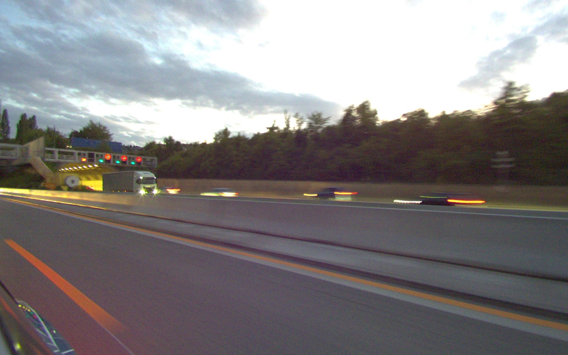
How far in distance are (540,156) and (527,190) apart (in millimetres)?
5756

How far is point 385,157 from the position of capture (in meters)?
39.0

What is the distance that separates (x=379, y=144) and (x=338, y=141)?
15164 millimetres

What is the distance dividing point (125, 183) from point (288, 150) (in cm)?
2674

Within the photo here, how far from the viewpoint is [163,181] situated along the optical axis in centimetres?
6958

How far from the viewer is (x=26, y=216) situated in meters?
13.4

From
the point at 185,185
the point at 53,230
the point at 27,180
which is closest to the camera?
the point at 53,230

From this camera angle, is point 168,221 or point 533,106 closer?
point 168,221

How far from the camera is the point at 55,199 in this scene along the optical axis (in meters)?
21.7

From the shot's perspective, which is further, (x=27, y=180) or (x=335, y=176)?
(x=27, y=180)

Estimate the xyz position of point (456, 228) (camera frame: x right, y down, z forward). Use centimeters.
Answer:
(288, 83, 503)

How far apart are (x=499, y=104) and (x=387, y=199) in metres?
19.2

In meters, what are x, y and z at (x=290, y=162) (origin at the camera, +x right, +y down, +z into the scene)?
(1.01, -2.38, 50.32)

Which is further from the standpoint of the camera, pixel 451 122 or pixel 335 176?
pixel 335 176

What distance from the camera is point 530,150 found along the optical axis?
97.3 ft

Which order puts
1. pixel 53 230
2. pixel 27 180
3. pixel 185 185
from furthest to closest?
1. pixel 185 185
2. pixel 27 180
3. pixel 53 230

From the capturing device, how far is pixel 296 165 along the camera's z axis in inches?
1838

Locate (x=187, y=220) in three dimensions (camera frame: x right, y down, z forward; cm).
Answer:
(-324, 142, 1006)

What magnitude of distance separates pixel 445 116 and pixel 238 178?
34.0 m

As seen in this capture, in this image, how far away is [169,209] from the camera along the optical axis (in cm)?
1120

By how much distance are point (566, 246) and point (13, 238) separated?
39.1ft

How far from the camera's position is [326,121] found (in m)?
60.4

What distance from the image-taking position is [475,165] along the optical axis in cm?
3089
